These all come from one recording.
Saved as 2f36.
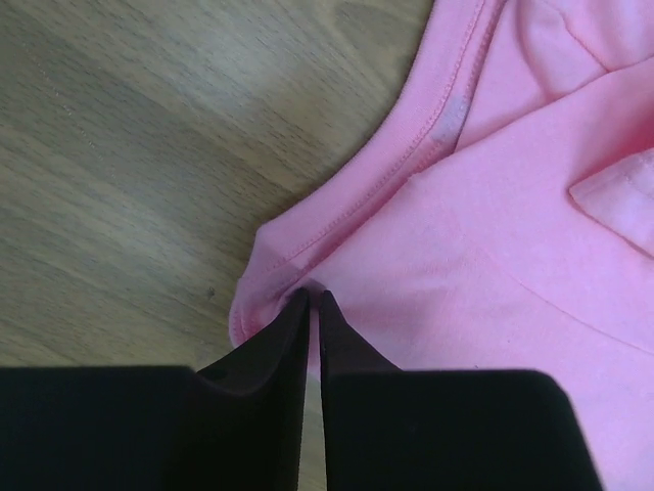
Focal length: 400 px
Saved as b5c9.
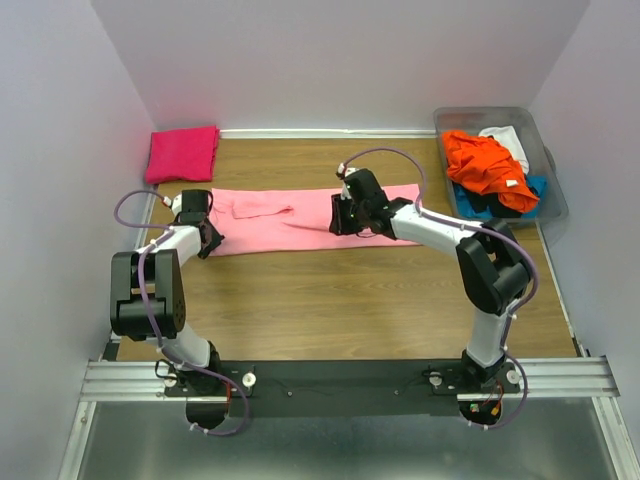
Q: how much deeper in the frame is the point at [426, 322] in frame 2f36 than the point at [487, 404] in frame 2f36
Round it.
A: 12 cm, approximately.
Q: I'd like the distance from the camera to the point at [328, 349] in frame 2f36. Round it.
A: The camera is 9 cm from the point at [328, 349] in frame 2f36.
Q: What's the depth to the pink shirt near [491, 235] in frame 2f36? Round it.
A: 15 cm.
